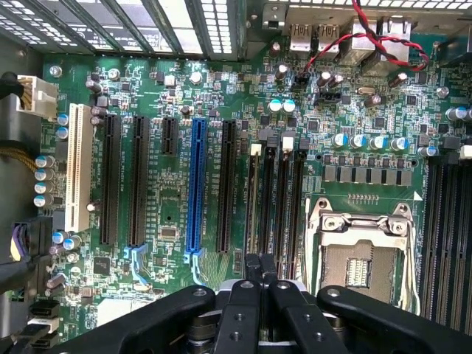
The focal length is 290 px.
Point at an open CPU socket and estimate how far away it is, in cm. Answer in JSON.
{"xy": [359, 254], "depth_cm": 20.1}
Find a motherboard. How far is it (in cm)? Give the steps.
Position in the image: (185, 243)
Edge pixels: (35, 199), (428, 169)
Size in the image = √((428 − 35)² + (199 − 169)²) = 394 px
Real size ≈ 27.2 cm
Depth = focal length × real size ÷ size in the image = 290 × 27.2 ÷ 394 = 20.0 cm
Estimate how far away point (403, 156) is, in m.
0.200
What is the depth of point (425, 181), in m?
0.200
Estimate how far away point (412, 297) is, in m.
0.200
